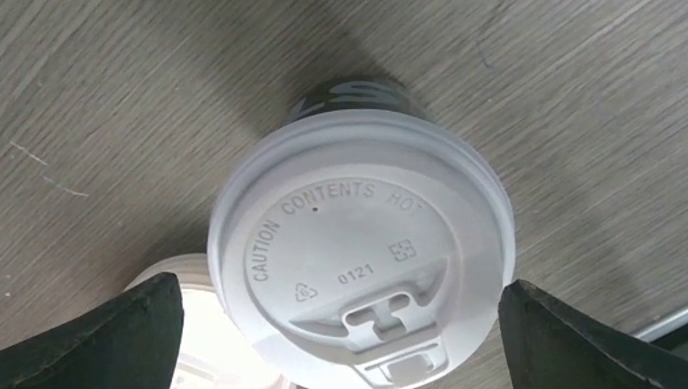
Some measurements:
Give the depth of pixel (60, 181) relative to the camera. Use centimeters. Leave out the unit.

26.2

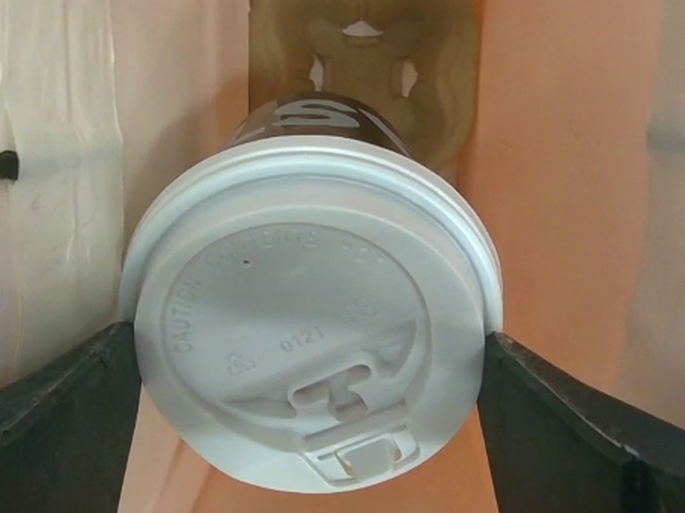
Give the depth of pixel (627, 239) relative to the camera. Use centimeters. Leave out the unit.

15.7

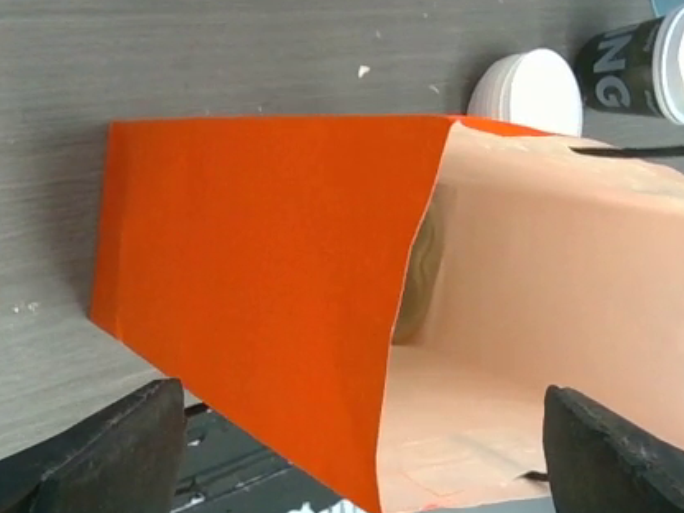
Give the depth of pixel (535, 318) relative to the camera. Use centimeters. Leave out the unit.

38.3

